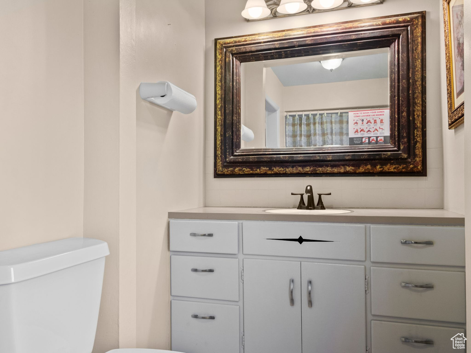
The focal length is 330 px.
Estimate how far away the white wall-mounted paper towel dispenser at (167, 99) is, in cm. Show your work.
Endpoints: (139, 84), (196, 107)
Physical span ≈ 26.9 cm
Span in the image = √((196 − 139)² + (107 − 84)²) = 61 px
Distance from the camera = focal length × physical span ÷ span in the image = 330 × 26.9 ÷ 61 = 145.5 cm
